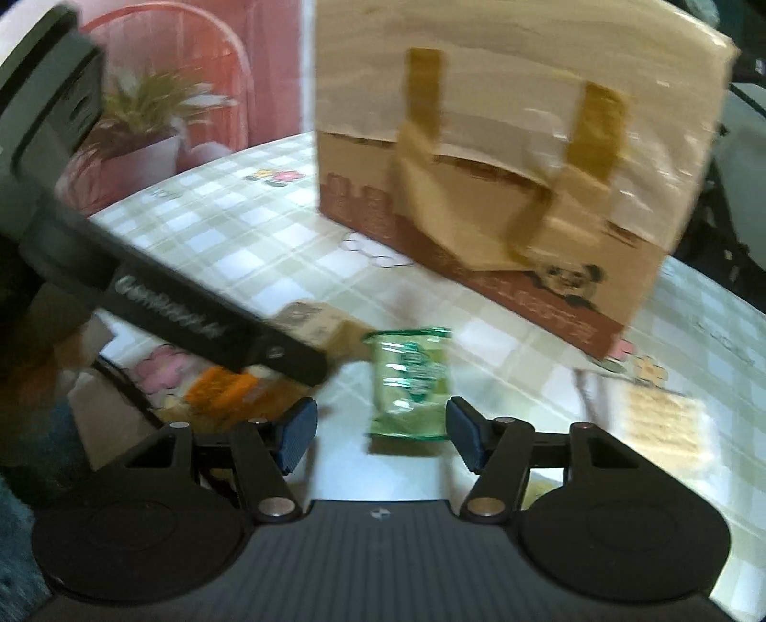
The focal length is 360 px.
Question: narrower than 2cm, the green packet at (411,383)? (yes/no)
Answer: No.

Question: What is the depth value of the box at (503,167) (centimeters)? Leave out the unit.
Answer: 18.6

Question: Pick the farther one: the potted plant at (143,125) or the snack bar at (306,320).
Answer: potted plant

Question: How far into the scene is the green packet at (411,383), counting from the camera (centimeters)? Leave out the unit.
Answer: 17.9

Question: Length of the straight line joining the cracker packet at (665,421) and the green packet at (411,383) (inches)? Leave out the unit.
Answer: 6.1

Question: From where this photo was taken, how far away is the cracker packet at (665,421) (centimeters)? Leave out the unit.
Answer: 15.2

